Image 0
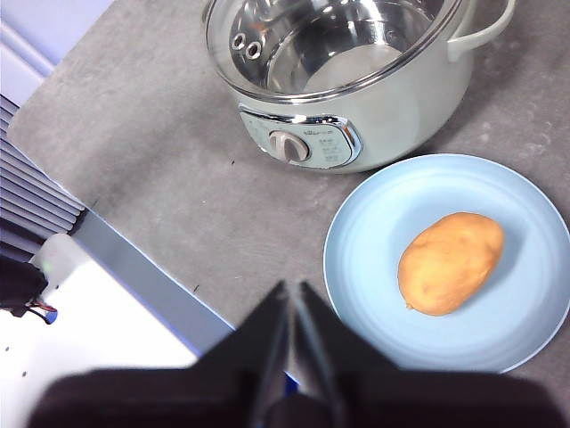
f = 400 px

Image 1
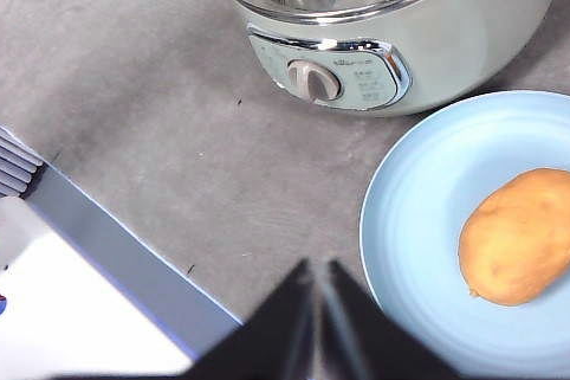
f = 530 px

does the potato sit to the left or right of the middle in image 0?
right
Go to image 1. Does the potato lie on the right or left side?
right
